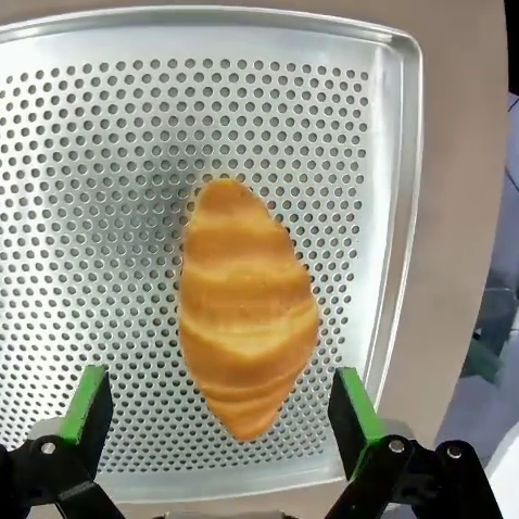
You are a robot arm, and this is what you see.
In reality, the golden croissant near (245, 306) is 2.6 inches wide.
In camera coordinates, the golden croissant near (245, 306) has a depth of 6.4 inches.
